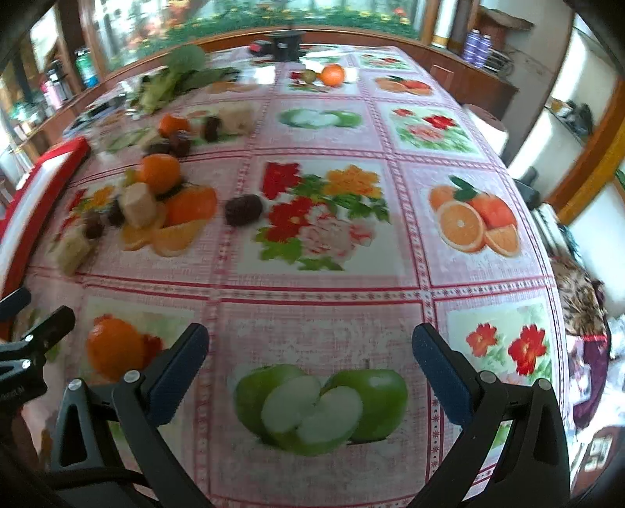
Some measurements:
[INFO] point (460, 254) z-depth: 0.140 m
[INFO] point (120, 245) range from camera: 0.143 m
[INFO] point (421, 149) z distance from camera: 0.193 m
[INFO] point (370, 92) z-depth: 0.255 m
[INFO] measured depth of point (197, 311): 0.124 m
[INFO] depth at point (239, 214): 0.144 m
